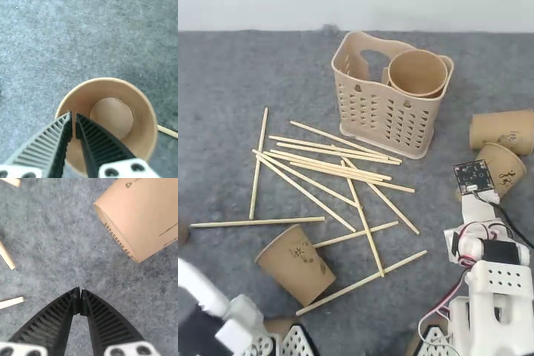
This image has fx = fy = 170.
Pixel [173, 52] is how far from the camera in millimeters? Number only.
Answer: 190
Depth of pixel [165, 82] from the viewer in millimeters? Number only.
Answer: 191
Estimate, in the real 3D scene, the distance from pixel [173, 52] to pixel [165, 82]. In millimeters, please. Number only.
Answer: 35
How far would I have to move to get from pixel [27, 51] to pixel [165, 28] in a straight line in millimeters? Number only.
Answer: 174
